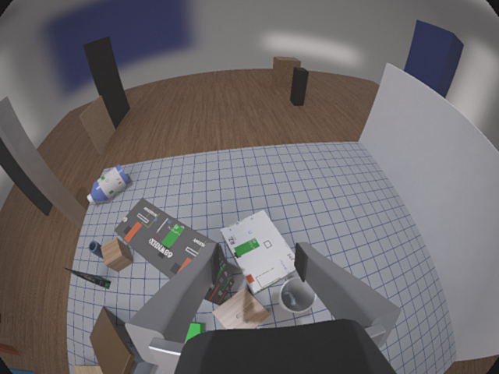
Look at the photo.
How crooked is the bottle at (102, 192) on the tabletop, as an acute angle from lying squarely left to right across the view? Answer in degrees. 48
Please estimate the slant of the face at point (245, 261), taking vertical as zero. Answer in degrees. 90
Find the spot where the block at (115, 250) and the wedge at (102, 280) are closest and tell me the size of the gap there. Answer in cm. 3.1
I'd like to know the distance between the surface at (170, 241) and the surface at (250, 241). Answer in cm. 20.7
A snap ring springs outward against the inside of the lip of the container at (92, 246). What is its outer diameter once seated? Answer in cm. 2.4
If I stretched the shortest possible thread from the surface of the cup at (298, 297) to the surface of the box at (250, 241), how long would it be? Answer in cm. 1.8
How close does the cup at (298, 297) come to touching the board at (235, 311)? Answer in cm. 2.5
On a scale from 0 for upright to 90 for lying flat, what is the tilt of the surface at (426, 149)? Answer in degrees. 0
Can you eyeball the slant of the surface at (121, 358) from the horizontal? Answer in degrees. 33
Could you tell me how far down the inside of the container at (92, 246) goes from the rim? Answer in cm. 4.5
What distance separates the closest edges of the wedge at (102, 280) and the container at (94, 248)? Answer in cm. 4.7
